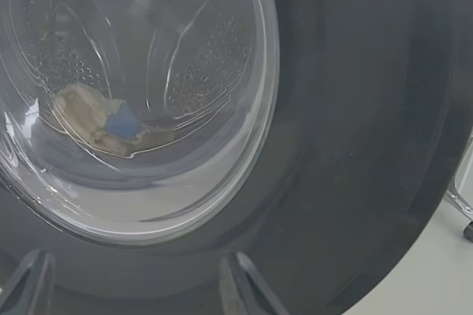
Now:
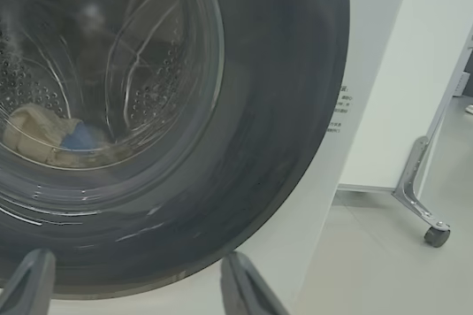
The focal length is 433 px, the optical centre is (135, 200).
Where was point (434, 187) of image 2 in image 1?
out of view
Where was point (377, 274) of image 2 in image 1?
[412, 267]
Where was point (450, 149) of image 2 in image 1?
out of view
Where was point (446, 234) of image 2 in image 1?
out of view
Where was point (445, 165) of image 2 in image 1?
out of view
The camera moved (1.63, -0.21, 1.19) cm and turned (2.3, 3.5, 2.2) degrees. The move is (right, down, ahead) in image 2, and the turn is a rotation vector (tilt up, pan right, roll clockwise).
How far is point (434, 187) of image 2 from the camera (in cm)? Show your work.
Same point in image 1: out of view, so can't triangulate
Depth by eye: about 139.4 cm
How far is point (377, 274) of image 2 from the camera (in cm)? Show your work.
Same point in image 1: (412, 267)
Lens distortion: small
Corrected for the turn = (412, 267) rotated by (-2.3, -3.5, -2.2) degrees = (380, 272)
Disparity in x = 380 - 377 = 3 px, too small to triangulate
Depth by eye: about 95.3 cm
